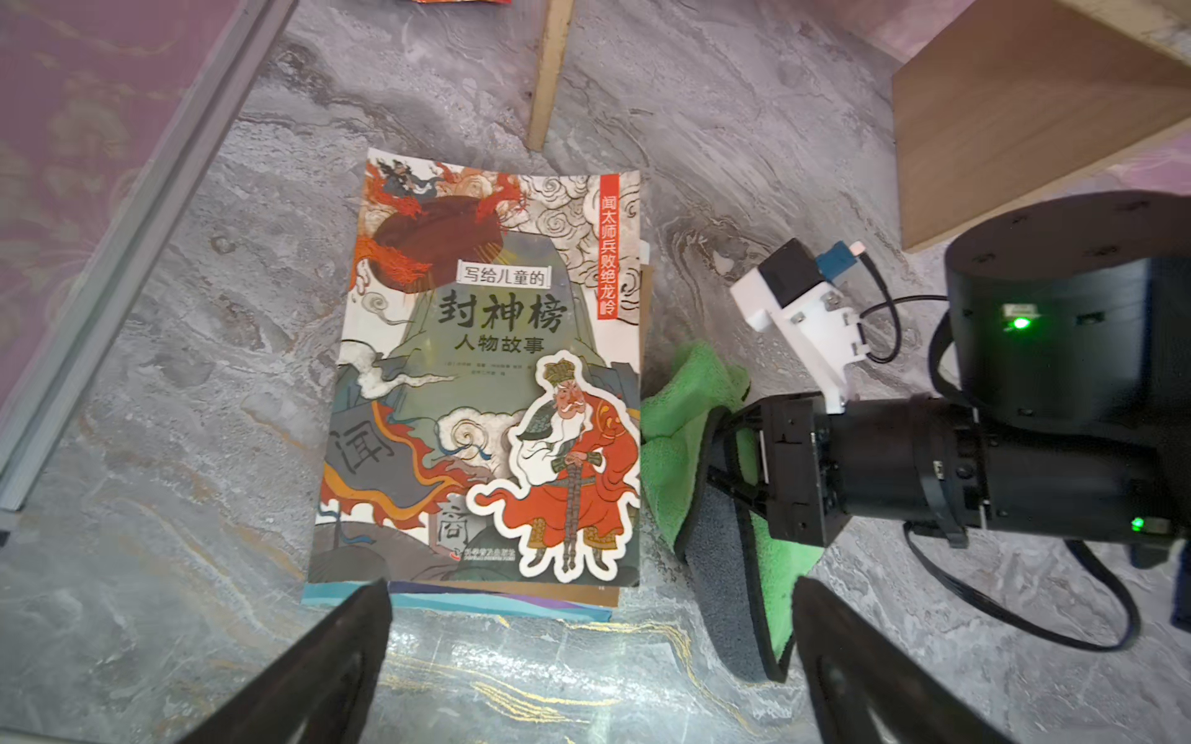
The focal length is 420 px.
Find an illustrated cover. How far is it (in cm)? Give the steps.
Location: (490, 360)
Endpoints: (469, 610), (509, 174)
Size in pixels = √((509 − 469)² + (610 − 174)²) = 438 px
Real size ≈ 24.8 cm
Distance = focal length × real size / size in pixels = 420 × 24.8 / 438 = 23.8 cm
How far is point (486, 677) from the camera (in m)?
0.270
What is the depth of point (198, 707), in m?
0.232
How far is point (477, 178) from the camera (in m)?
0.268
